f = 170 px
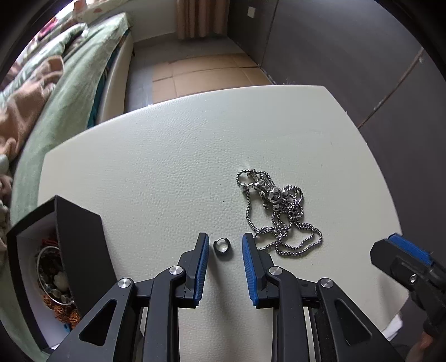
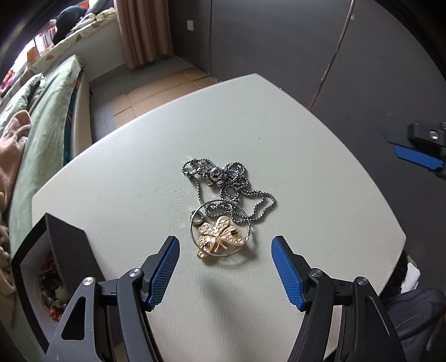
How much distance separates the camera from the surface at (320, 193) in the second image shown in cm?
16.1 cm
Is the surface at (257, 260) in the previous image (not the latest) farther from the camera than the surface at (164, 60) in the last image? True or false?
false
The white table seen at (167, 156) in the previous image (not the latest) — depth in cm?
14.8 cm
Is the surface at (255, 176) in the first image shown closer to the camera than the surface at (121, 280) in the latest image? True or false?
false
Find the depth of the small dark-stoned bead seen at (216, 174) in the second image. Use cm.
15.8 cm
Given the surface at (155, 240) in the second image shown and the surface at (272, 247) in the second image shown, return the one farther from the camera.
the surface at (155, 240) in the second image shown
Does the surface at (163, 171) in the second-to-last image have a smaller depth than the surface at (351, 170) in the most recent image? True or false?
true
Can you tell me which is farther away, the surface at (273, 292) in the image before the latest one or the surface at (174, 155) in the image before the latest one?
the surface at (174, 155) in the image before the latest one
